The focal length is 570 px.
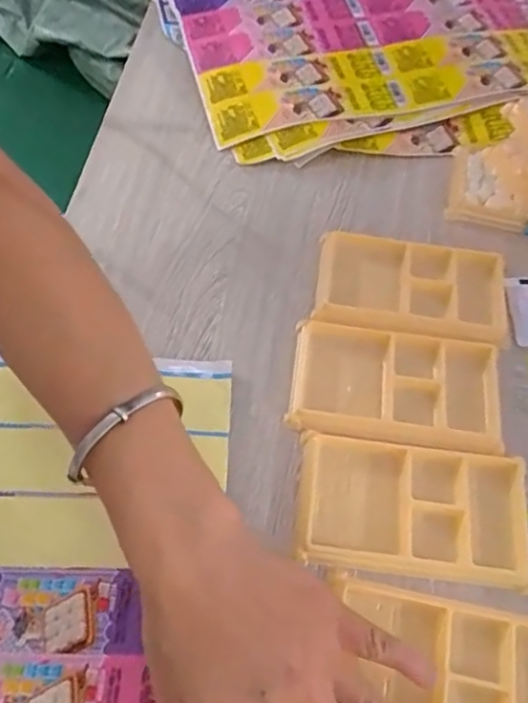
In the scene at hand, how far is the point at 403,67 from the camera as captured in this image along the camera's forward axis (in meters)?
0.53

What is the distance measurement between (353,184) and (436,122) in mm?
106

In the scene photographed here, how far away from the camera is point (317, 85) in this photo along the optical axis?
50.3 cm

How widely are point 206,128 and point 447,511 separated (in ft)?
1.19

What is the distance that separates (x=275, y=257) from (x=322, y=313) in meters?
0.07

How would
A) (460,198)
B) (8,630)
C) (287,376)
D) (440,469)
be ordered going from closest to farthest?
(8,630) < (440,469) < (287,376) < (460,198)

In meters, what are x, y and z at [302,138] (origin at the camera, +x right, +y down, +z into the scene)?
(0.032, -0.178, 0.480)

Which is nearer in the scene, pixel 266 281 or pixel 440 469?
pixel 440 469

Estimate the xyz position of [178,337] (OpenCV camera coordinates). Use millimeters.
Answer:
(-58, -9, 390)

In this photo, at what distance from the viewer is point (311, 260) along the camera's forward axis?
0.42 metres

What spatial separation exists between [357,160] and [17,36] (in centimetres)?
155.9

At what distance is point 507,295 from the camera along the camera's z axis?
41.8cm

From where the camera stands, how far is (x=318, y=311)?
39.3cm

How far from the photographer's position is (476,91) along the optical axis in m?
0.52

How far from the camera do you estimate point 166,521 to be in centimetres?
24.8

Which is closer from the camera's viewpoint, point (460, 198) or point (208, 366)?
point (208, 366)

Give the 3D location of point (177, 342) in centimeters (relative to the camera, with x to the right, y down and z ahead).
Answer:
(-5.9, -0.6, 38.7)

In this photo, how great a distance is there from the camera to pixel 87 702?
0.27 m

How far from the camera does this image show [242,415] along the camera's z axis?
0.36 meters

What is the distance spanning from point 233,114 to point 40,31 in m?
1.34

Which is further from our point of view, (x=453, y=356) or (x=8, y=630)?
(x=453, y=356)

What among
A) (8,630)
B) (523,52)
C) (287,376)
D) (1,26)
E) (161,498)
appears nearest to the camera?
(161,498)

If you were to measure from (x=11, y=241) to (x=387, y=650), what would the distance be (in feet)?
0.88
